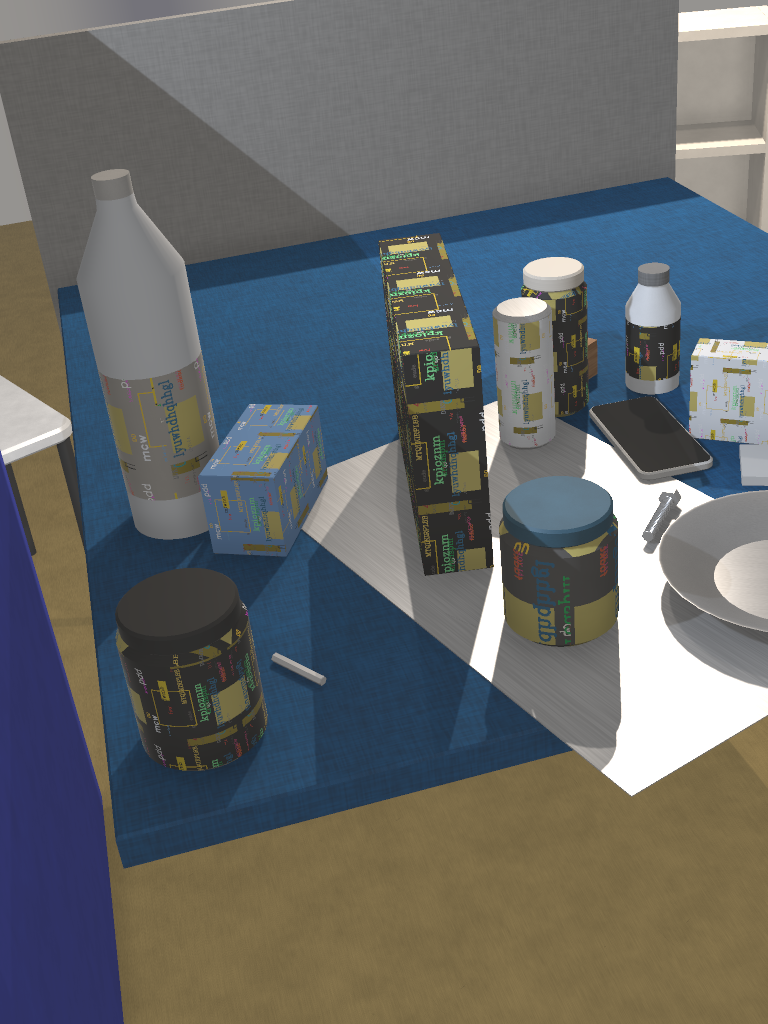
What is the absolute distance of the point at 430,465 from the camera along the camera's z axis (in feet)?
3.131

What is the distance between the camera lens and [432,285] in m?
1.019

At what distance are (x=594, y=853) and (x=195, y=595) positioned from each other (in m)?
1.295

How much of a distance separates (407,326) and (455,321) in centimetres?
3.7

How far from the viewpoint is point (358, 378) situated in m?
1.346

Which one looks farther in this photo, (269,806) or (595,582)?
(595,582)

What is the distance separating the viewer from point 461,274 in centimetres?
158.3

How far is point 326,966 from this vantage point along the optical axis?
5.904 ft

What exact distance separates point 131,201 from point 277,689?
1.309 feet

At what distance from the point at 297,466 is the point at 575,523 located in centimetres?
29.7

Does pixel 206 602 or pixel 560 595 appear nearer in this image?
pixel 206 602

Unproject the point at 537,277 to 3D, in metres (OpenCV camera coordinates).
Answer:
(0.142, -0.216, 1.150)

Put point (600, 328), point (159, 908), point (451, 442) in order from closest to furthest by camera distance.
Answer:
point (451, 442) < point (600, 328) < point (159, 908)

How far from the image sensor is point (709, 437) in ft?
3.780

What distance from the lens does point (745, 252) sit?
1.550 m

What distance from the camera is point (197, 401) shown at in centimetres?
105.2

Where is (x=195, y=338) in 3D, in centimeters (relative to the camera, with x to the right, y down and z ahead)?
(-15.7, -14.5, 103.9)
